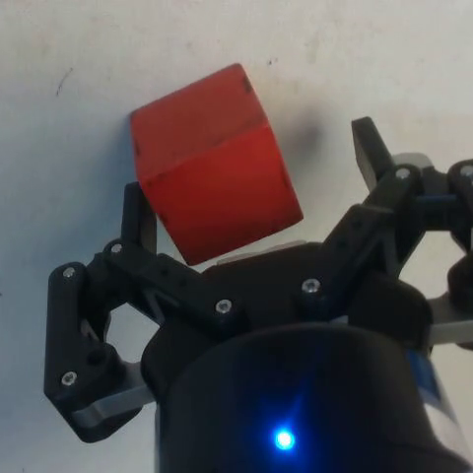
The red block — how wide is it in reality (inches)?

2 inches.

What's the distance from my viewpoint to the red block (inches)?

8 inches.

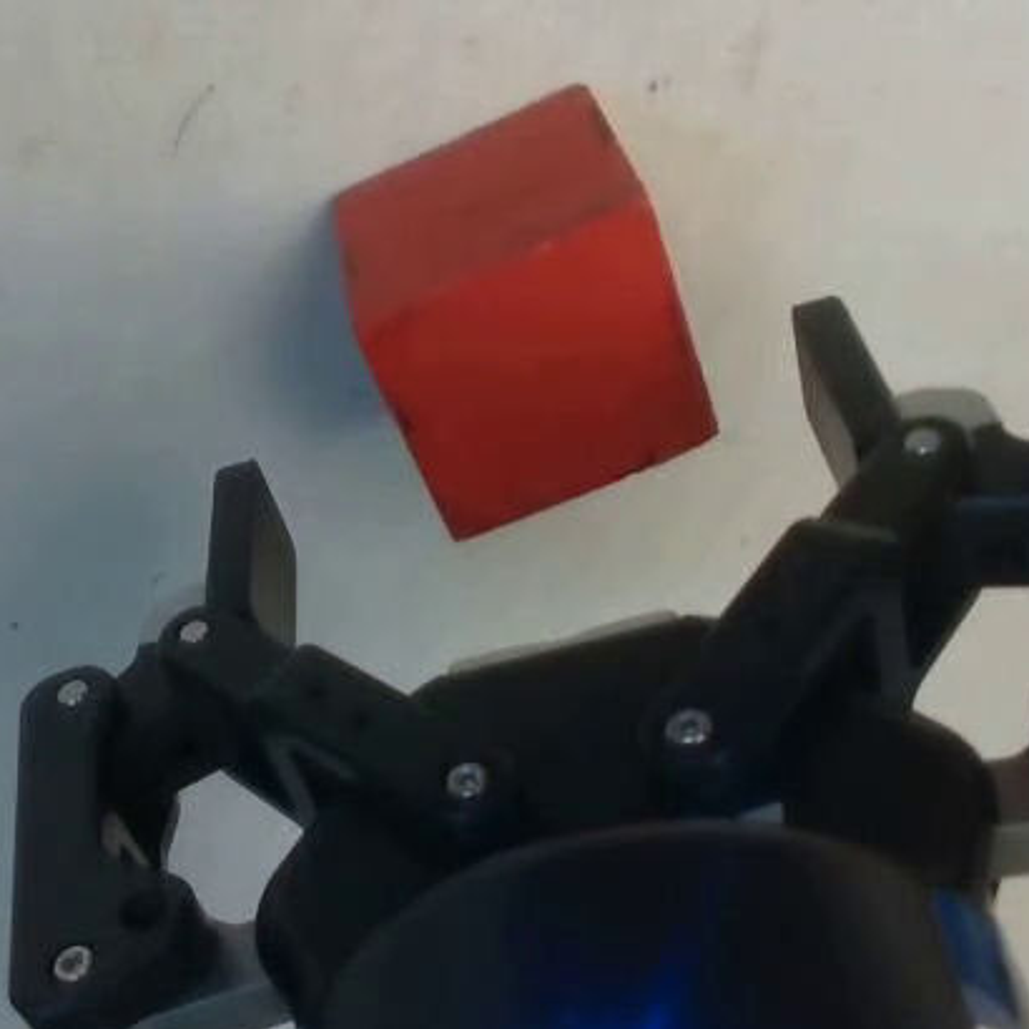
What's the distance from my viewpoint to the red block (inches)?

9 inches.

